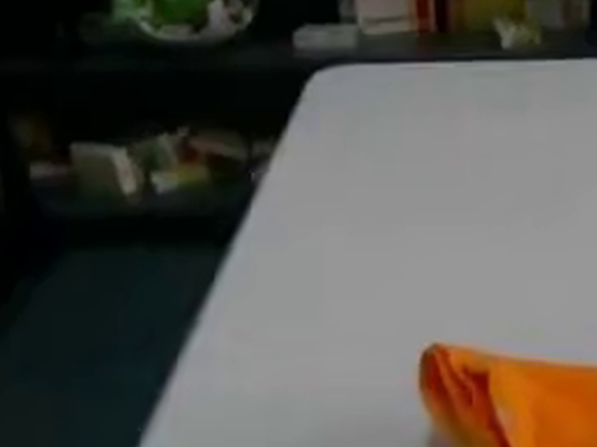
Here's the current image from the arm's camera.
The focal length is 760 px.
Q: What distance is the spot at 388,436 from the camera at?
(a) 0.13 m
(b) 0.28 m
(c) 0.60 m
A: (b) 0.28 m
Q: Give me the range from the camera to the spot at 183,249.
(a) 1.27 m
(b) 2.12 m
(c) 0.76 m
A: (b) 2.12 m
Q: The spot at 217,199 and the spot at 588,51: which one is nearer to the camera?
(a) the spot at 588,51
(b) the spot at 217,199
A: (a) the spot at 588,51
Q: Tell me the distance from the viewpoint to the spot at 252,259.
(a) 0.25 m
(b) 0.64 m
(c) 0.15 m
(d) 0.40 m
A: (d) 0.40 m
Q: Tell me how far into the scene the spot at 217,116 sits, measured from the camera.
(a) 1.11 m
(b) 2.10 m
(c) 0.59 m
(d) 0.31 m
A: (b) 2.10 m
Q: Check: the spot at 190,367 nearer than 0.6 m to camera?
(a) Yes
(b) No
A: (a) Yes
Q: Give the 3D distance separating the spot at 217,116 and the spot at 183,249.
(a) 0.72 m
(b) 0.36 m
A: (b) 0.36 m
